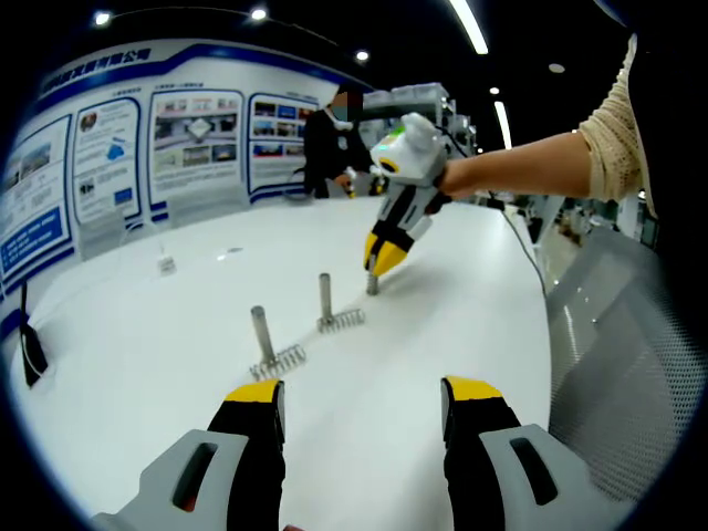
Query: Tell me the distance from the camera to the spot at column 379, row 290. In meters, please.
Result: 0.333 meters
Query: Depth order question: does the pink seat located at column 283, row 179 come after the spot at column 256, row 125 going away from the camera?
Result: not in view
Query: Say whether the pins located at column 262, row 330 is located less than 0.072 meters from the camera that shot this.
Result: nope
